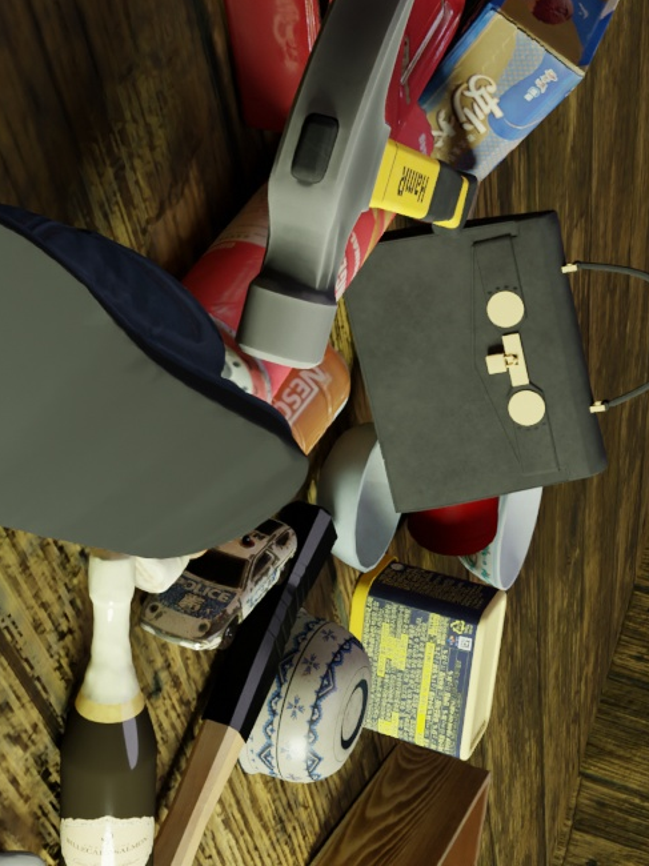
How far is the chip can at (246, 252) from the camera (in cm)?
63.1
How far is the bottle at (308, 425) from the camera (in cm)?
62.3
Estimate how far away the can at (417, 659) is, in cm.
97.1
